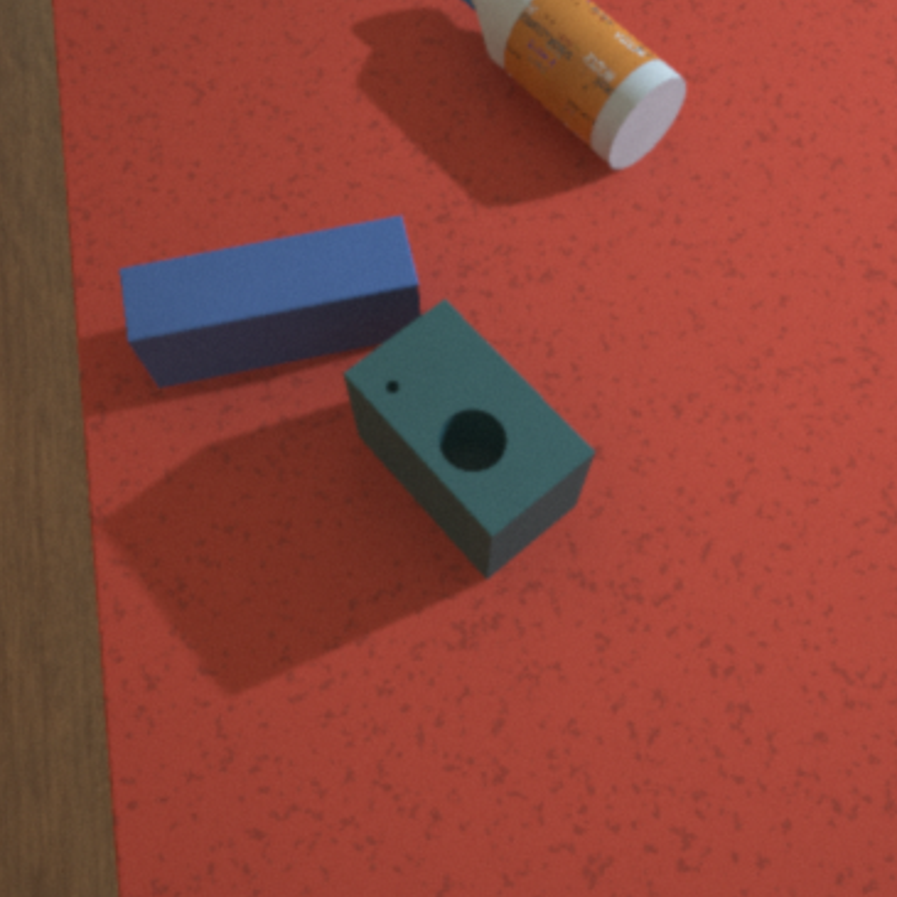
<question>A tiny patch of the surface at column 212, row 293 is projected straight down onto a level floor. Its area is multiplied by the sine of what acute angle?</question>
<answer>roughly 90°</answer>
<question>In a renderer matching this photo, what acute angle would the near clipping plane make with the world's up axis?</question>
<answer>roughly 67°</answer>
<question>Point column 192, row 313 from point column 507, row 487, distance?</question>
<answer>roughly 7.0 in</answer>
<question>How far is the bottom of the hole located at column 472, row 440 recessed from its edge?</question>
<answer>roughly 1.4 in</answer>
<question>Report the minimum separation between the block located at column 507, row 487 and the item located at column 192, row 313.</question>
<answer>roughly 0.9 in</answer>
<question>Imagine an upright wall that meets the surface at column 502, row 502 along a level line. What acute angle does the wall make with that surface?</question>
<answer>roughly 90°</answer>
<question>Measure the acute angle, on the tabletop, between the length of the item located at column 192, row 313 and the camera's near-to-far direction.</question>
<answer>roughly 79°</answer>
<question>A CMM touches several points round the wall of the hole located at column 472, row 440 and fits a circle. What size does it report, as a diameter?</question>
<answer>roughly 1.2 in</answer>
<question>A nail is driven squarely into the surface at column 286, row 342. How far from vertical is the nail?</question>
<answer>roughly 90°</answer>
